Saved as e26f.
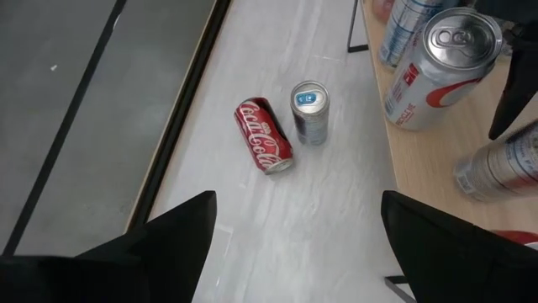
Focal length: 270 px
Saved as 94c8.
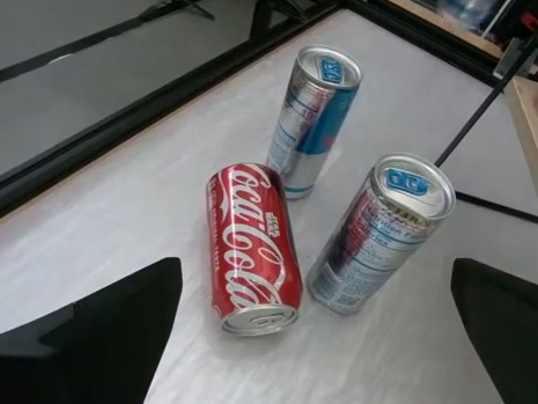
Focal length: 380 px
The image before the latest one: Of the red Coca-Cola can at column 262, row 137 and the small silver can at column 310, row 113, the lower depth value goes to the small silver can.
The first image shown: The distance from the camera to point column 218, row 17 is 0.56 meters.
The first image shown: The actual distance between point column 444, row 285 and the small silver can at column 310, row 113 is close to 0.29 meters.
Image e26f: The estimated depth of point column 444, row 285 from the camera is 0.07 meters.
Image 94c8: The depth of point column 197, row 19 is 2.13 meters.
